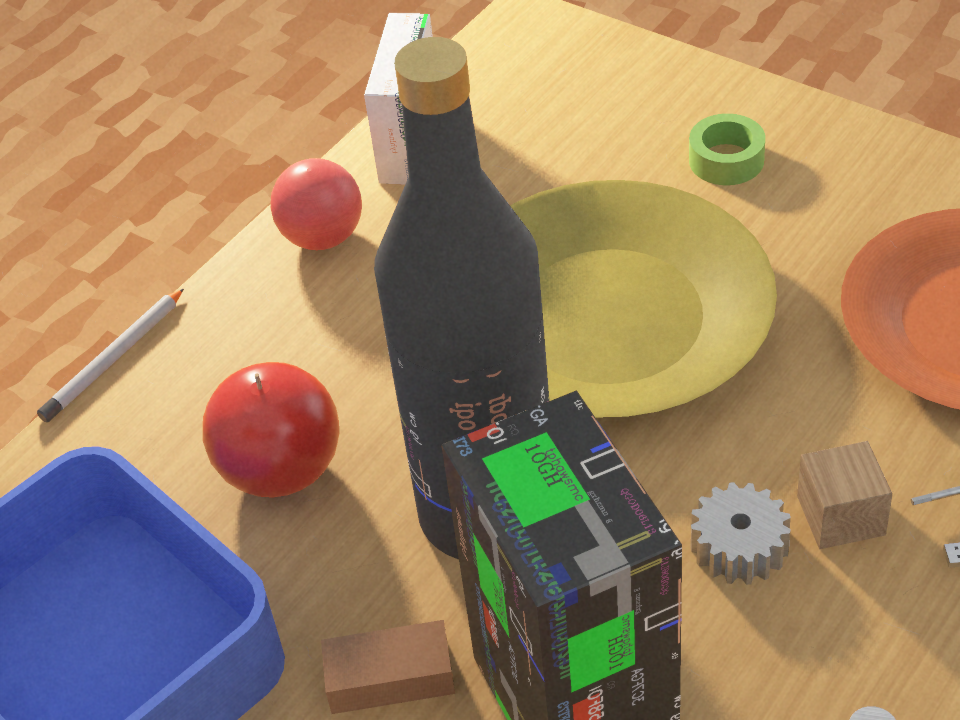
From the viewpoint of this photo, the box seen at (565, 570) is 67.7 cm away.
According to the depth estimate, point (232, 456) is 89.1 cm from the camera.
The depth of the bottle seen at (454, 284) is 74.8 cm.
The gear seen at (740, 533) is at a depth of 86.6 cm.
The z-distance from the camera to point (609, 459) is 71.3 cm.
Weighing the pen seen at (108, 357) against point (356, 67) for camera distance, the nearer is the pen seen at (108, 357).
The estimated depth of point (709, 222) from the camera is 102.4 cm.
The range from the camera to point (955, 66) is 235.6 cm.
